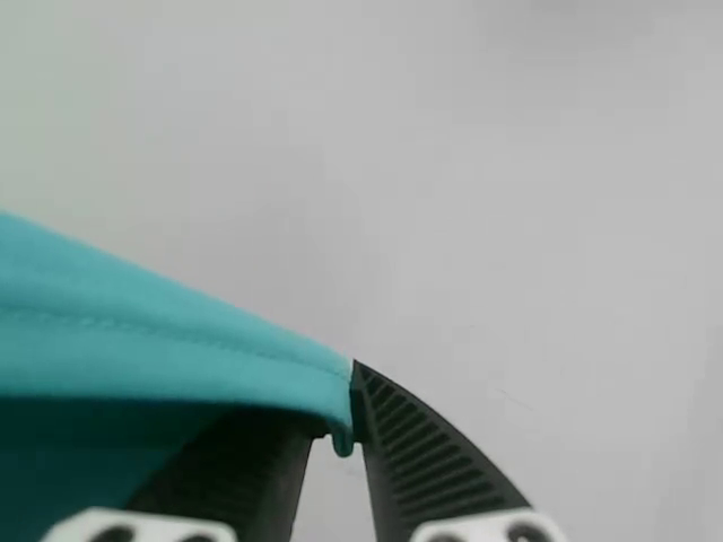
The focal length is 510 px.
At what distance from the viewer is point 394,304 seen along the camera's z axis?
479 millimetres

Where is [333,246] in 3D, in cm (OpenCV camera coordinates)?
(-3.6, -2.4, 48.0)

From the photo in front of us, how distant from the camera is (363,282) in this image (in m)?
0.478

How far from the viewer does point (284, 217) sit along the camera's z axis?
0.475 metres

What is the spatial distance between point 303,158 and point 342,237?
0.274ft

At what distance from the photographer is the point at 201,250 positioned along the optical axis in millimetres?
459

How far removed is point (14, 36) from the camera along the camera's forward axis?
46.1cm

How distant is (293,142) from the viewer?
480 millimetres

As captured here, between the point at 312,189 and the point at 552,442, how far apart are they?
32.9 centimetres

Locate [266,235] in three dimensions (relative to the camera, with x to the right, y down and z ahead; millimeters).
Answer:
(-98, -34, 471)

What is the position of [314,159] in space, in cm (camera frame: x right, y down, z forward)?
(-5.4, -10.6, 48.3)

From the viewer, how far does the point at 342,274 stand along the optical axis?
0.478 meters

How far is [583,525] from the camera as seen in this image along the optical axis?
18.63 inches

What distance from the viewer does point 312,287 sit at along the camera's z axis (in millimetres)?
473
